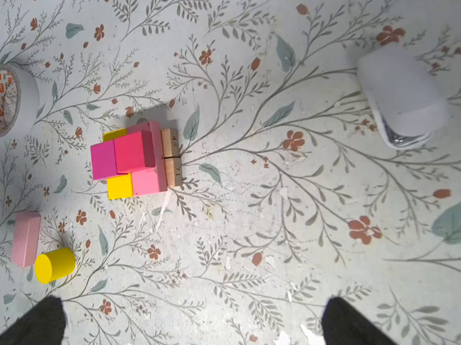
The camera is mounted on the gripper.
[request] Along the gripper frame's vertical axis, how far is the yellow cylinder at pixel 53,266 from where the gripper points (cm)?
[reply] down: 13.9
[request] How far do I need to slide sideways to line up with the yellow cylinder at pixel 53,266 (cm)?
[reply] left: 15.0
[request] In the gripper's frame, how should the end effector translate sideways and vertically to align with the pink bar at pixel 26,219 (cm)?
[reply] left: 20.5, down: 12.4
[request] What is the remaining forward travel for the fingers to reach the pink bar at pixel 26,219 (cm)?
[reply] 20.5
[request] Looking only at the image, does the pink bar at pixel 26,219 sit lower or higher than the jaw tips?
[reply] higher
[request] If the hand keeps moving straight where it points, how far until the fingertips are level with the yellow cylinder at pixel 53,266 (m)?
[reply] 0.148
